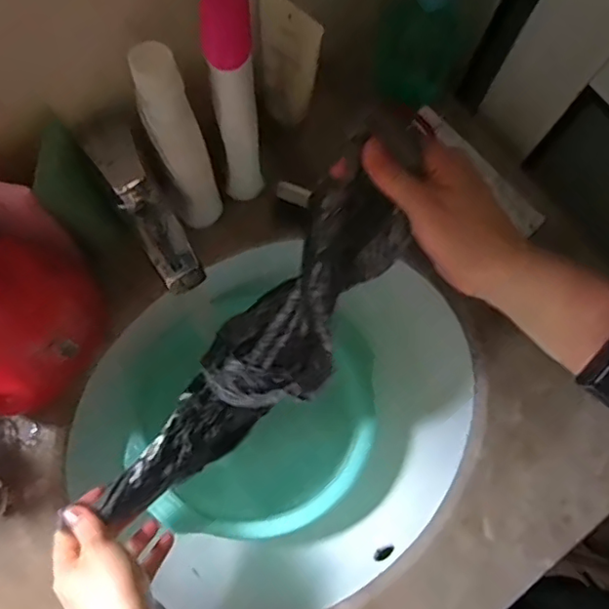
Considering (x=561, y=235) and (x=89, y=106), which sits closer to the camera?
(x=89, y=106)

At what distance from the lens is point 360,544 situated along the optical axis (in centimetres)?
59.4

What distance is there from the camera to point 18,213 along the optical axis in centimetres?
46.8

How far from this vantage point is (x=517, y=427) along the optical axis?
560mm

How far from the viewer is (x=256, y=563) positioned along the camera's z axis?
59.5 cm

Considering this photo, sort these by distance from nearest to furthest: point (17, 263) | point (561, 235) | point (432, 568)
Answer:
point (17, 263), point (432, 568), point (561, 235)

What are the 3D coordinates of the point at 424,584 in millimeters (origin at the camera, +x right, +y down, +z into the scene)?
(107, 250, 517)

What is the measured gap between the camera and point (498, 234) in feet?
1.156

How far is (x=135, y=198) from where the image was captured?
51.0 centimetres

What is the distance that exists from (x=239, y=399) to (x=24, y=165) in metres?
0.249

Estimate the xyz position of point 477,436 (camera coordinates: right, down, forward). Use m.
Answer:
(0.168, 0.128, 0.560)

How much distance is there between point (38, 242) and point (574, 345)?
41.6 centimetres

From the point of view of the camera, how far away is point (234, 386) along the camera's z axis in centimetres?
48.3

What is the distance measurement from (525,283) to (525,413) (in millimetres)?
254

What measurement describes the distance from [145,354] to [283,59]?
375mm

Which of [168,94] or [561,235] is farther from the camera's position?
[561,235]

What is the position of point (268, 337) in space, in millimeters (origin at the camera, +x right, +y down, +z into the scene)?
(-29, 27, 471)

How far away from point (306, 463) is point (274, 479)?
4.0cm

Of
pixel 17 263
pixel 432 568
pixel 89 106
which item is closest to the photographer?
pixel 17 263

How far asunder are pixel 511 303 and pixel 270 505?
1.277 feet

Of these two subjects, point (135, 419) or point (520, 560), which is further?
point (135, 419)

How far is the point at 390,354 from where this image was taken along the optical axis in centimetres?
71.5

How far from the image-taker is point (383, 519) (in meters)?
0.606
